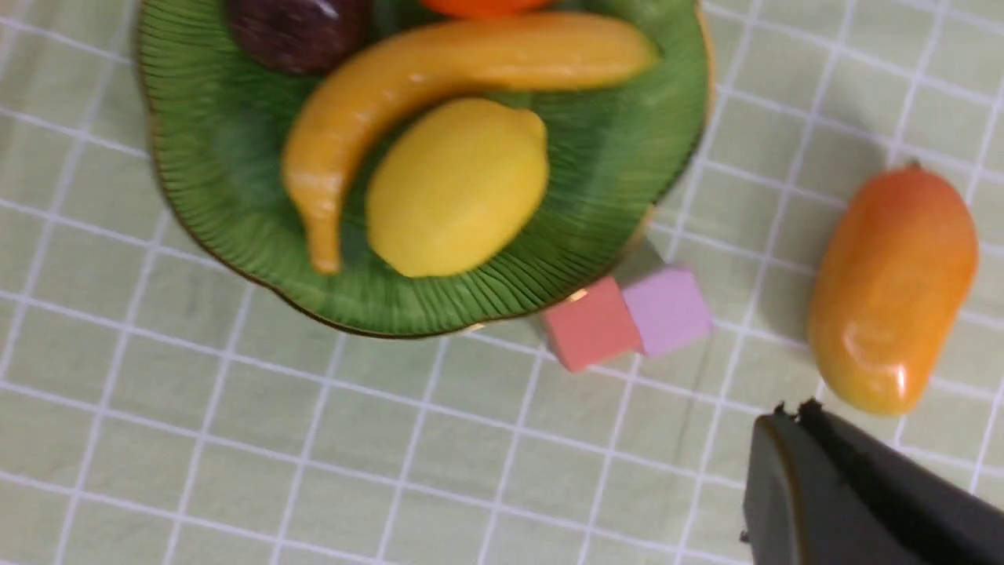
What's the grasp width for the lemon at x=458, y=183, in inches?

Around 3.4 in.

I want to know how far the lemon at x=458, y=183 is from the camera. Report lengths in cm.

Around 28.4 cm.

